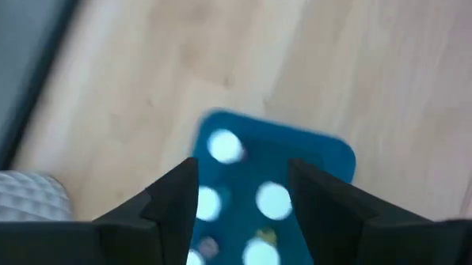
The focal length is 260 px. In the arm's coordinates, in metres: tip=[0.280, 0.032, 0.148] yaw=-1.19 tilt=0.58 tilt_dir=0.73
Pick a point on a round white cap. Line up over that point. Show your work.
Round white cap: at (208, 198)
Spot straight below the gripper: (265, 172)
Error right in the picture ≈ -0.043 m
Error up in the picture ≈ -0.021 m
Picture right, in the arm's axes = (cos(yaw), sin(yaw)) = (cos(-1.19), sin(-1.19)) = (0.372, -0.928)
Picture up, in the arm's axes = (-sin(yaw), cos(yaw)) = (0.928, 0.372)
Move = error right × picture right + error up × picture up = -0.043 × (0.372, -0.928) + (-0.021) × (0.928, 0.372) = (-0.035, 0.032) m
Target = tip + move = (0.280, 0.032) + (-0.035, 0.032) = (0.245, 0.064) m
Distance to move = √((-0.035)² + 0.032²) = 0.047 m
Lined up already (within 0.02 m)? 0.047 ≥ 0.02, so no
